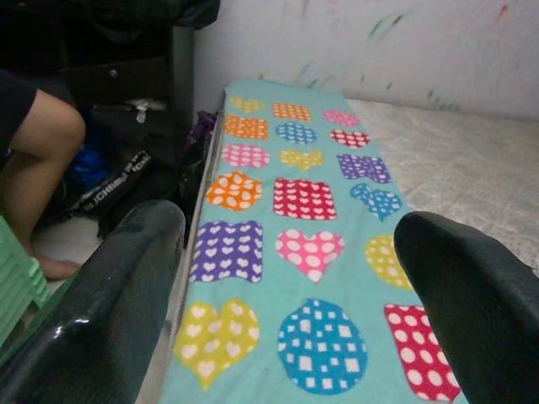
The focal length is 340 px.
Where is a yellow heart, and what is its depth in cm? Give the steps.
Pixel: (214, 341)
Edges: (181, 362), (247, 305)
Size in pixels = √((247 - 181)² + (362 - 305)²) = 87 px
True size ≈ 11.7 cm
Distance = focal length × true size / size in pixels = 340 × 11.7 / 87 = 45.7 cm
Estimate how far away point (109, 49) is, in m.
0.955
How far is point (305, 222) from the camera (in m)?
0.697
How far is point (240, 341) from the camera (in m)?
0.459
